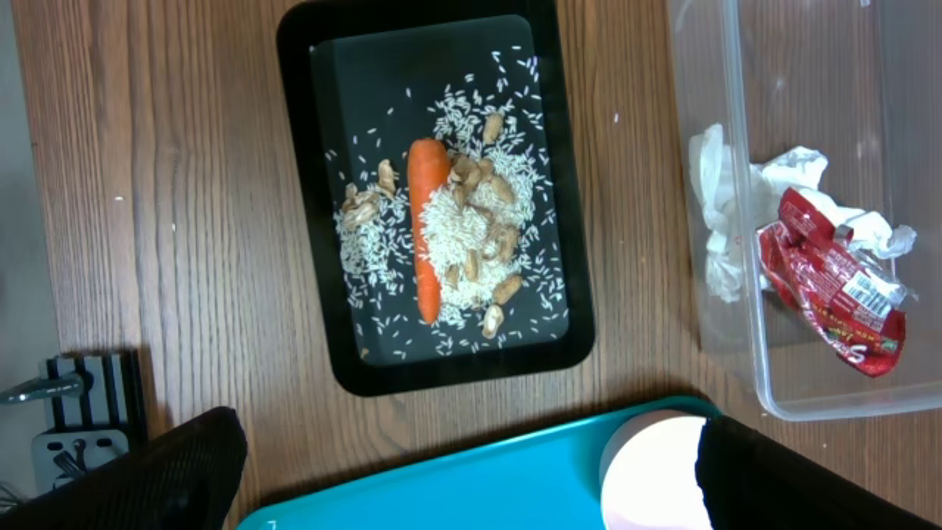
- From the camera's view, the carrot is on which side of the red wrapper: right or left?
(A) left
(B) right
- (A)
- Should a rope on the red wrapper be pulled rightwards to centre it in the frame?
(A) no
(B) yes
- (A)
